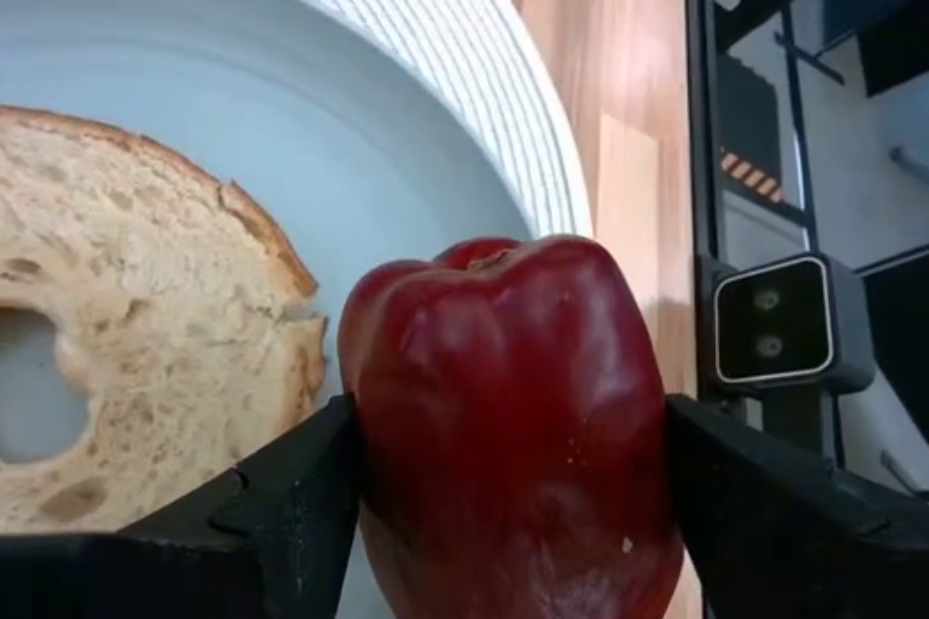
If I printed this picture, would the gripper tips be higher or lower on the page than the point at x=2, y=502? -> The gripper tips are higher in the picture.
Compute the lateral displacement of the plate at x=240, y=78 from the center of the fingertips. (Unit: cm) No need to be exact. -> The left/right gap between the gripper fingers and the plate at x=240, y=78 measures 7 cm to the left.
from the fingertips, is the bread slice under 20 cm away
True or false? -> true
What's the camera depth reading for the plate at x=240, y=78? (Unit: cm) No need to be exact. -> From where the picture was taken, the plate at x=240, y=78 is about 15 cm away.
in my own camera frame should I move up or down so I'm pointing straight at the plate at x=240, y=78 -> In image space, the end effector points at the plate at x=240, y=78 after moving up.
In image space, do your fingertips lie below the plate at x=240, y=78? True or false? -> True.
